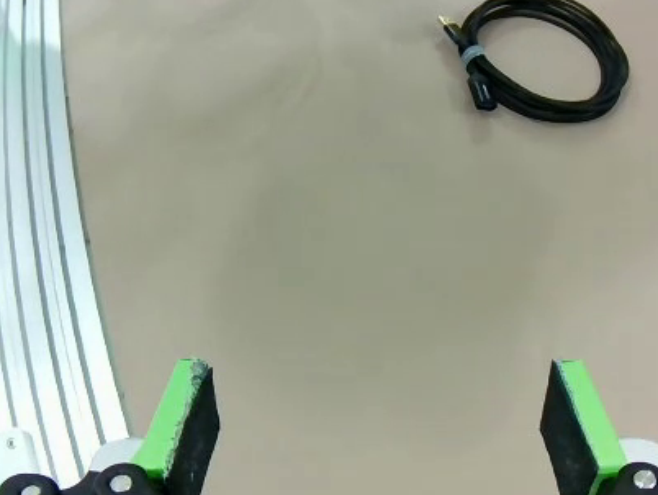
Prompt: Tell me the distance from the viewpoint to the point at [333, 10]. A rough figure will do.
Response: 20 in, roughly.

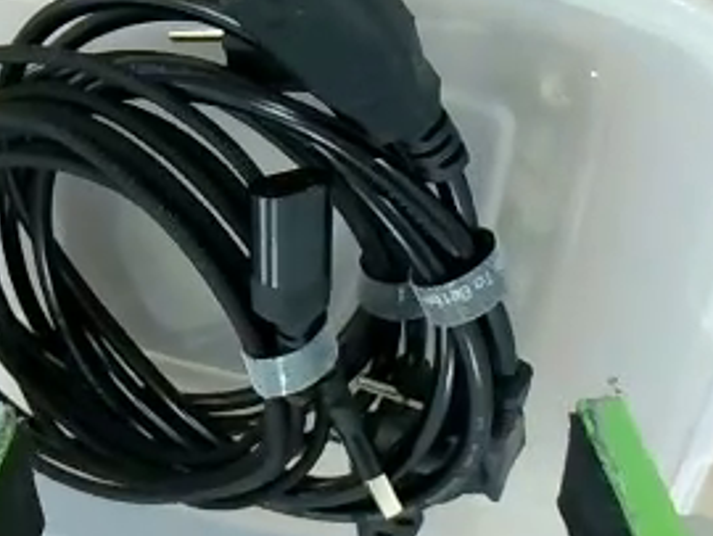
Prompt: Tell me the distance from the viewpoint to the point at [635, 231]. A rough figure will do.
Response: 12 in, roughly.

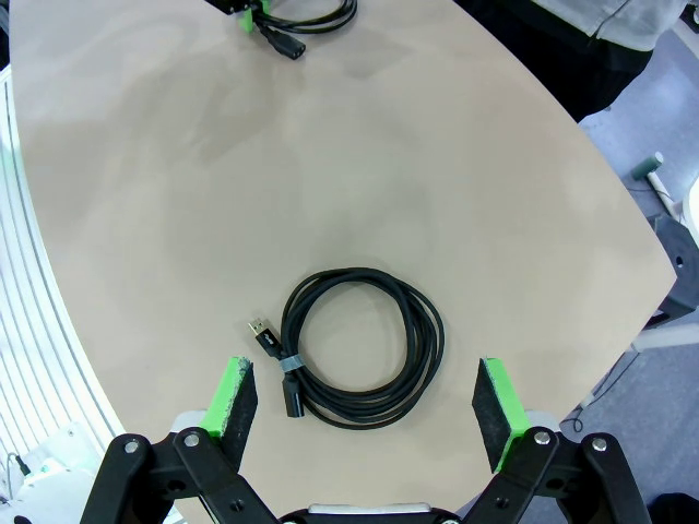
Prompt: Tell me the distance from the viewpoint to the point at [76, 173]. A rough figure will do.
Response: 14 in, roughly.

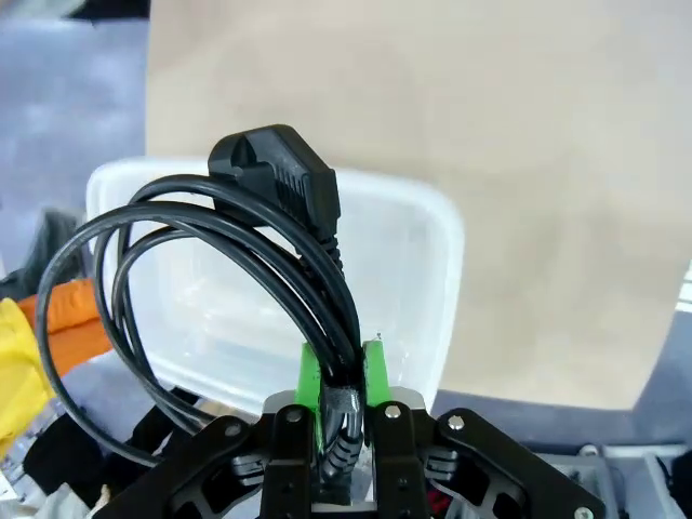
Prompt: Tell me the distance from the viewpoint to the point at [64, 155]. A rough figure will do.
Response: 63 in, roughly.

